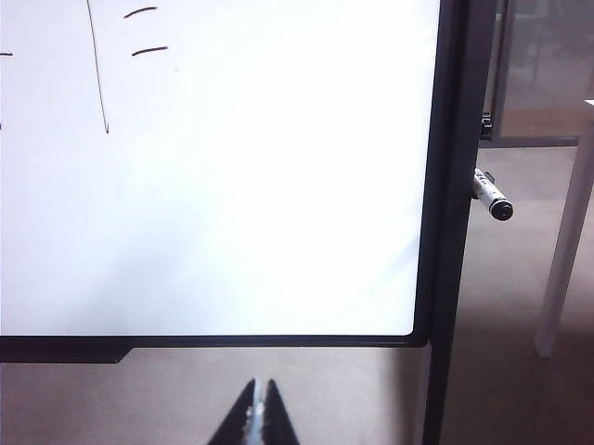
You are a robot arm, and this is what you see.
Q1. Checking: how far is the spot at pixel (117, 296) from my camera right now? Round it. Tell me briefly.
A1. The spot at pixel (117, 296) appears at a camera distance of 45 centimetres.

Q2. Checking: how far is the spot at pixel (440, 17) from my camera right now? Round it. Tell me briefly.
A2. The spot at pixel (440, 17) appears at a camera distance of 31 centimetres.

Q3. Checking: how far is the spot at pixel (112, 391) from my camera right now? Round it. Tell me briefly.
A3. The spot at pixel (112, 391) appears at a camera distance of 134 centimetres.

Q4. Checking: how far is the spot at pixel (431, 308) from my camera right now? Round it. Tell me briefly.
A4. The spot at pixel (431, 308) appears at a camera distance of 43 centimetres.

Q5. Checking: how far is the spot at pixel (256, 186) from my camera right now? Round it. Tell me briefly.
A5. The spot at pixel (256, 186) appears at a camera distance of 38 centimetres.

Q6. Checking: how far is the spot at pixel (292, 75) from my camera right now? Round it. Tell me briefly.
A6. The spot at pixel (292, 75) appears at a camera distance of 34 centimetres.

